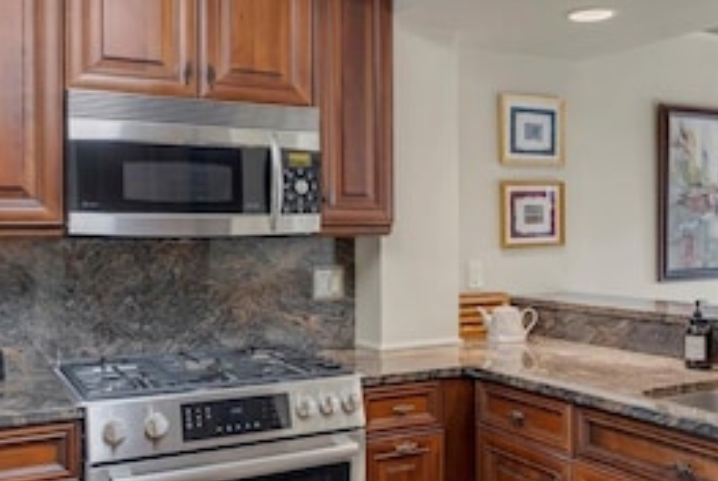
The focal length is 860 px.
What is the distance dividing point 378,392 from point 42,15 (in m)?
1.47

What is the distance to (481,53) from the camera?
3.52m

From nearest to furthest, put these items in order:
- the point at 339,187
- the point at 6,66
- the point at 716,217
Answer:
the point at 6,66 < the point at 339,187 < the point at 716,217

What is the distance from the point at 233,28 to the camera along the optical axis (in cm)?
281

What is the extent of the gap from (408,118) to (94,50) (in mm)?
1108

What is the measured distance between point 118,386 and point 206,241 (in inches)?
31.6

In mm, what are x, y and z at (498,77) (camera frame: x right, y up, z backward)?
(590, 675, -3579)

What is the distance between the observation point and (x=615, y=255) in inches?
156

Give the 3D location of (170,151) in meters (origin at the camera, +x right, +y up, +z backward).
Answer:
(-0.56, 0.26, -2.64)

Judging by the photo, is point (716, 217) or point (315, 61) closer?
point (315, 61)

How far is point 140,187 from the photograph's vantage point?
8.55ft

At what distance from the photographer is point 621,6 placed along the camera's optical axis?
9.23ft

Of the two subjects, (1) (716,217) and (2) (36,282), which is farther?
(1) (716,217)

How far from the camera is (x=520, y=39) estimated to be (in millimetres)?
3332

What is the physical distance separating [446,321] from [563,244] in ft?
2.71

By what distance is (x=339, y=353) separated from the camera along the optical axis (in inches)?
123

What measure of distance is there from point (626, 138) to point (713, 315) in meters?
1.54

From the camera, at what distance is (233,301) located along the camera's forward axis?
3.09m

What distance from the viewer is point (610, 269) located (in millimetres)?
3946

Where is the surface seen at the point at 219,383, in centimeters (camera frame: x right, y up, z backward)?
(-38, -40, -241)

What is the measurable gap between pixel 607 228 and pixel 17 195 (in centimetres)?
256

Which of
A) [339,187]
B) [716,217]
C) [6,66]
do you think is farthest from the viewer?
[716,217]
